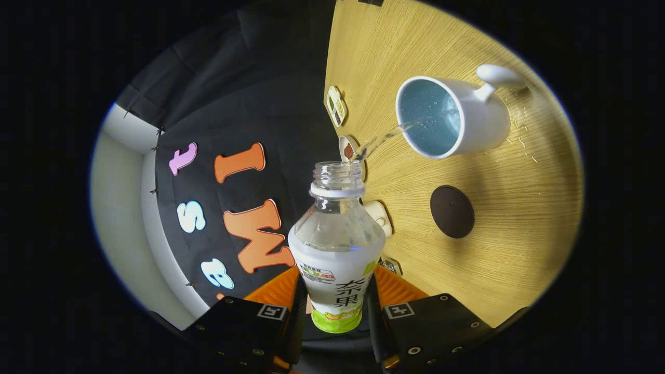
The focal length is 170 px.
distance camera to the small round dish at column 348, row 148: 63.4 cm
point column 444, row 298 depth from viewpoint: 6.6 cm
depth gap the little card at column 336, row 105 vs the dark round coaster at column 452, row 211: 33.1 cm
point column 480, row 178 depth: 19.0 cm
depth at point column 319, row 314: 12.3 cm
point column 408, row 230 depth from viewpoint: 45.6 cm
